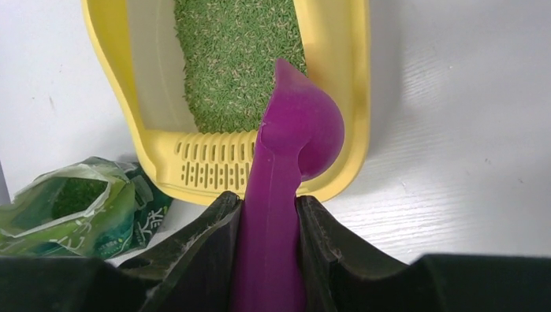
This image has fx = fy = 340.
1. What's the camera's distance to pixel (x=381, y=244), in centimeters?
36.2
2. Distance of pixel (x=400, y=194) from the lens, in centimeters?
34.7
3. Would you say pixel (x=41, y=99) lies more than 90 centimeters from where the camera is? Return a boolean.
False
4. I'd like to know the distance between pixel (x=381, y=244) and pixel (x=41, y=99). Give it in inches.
26.4
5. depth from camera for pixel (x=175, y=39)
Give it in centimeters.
44.7
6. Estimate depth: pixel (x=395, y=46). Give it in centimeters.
33.1
